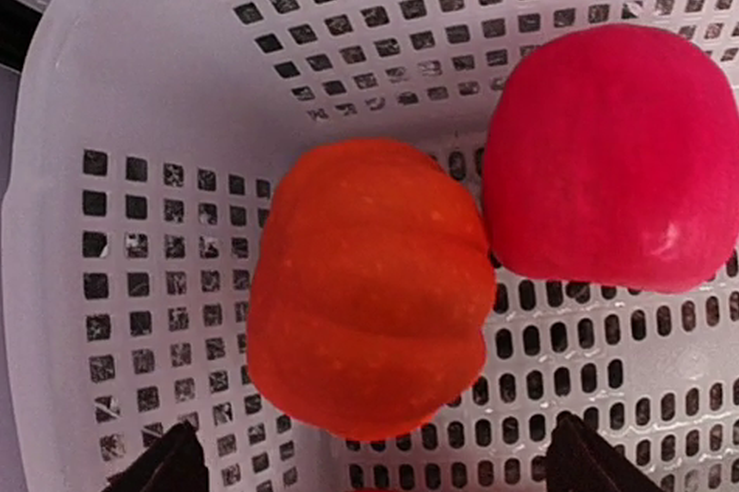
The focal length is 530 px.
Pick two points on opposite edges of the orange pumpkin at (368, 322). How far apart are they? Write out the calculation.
Actual span ≈ 7.4 cm
Edge pixels: (352, 437), (394, 142)
Span in the image = √((394 − 352)² + (437 − 142)²) = 298 px
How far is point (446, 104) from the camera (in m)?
0.179
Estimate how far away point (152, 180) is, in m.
0.142
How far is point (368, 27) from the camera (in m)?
0.144
